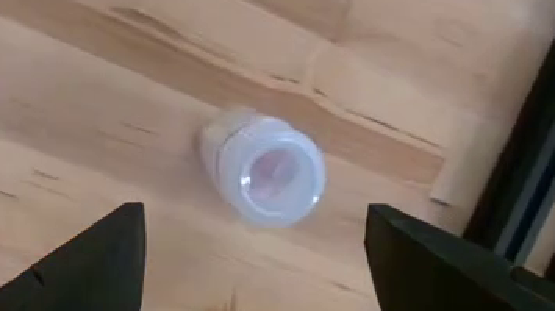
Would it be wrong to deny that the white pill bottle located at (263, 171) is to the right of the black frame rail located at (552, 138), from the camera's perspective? no
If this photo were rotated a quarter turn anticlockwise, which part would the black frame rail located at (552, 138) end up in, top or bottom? top
